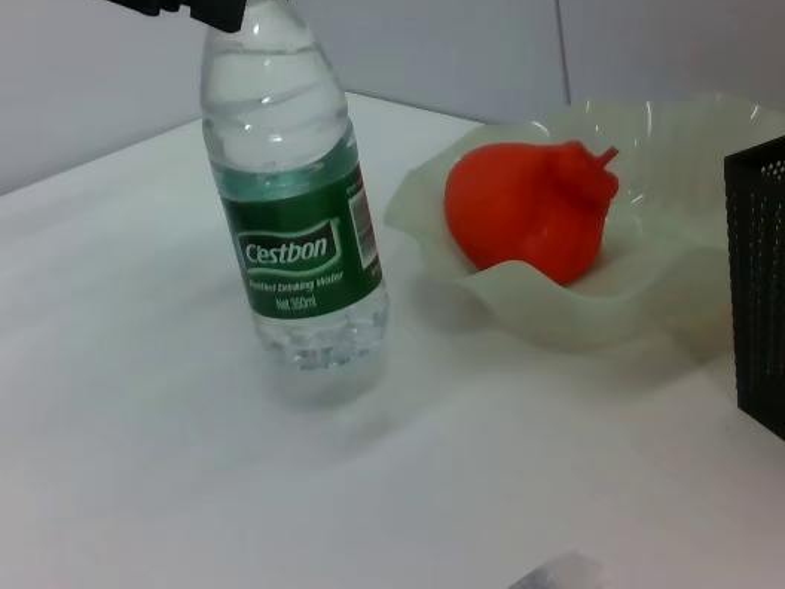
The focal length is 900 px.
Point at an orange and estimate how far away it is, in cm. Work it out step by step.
Location: (532, 210)
Endpoints: (446, 189), (604, 219)
Apparent span = sqrt((604 - 446)^2 + (219 - 189)^2) = 161 px
Actual span ≈ 8.2 cm
Depth = focal length * actual span / apparent span = 900 * 8.2 / 161 = 45.8 cm
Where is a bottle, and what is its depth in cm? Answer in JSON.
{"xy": [305, 240], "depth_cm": 38.0}
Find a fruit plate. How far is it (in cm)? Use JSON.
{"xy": [607, 313], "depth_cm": 37.4}
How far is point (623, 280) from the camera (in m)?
0.47
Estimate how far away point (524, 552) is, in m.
0.32
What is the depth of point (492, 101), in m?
0.70
